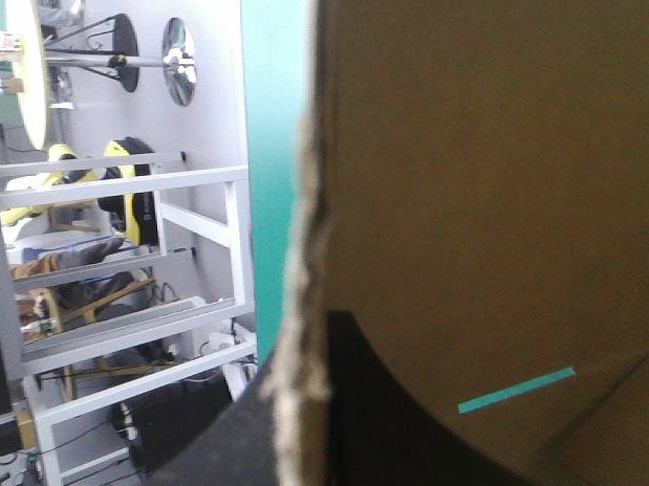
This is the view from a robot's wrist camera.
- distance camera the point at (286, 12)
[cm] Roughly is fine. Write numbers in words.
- forty-three centimetres
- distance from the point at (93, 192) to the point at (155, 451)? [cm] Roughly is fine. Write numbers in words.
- one hundred thirty-three centimetres
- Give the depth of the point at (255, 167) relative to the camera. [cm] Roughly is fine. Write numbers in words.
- fifty-two centimetres
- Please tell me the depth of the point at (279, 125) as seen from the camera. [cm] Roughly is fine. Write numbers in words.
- forty-seven centimetres
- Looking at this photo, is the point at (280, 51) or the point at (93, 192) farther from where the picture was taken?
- the point at (93, 192)
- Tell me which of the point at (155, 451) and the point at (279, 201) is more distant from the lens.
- the point at (155, 451)
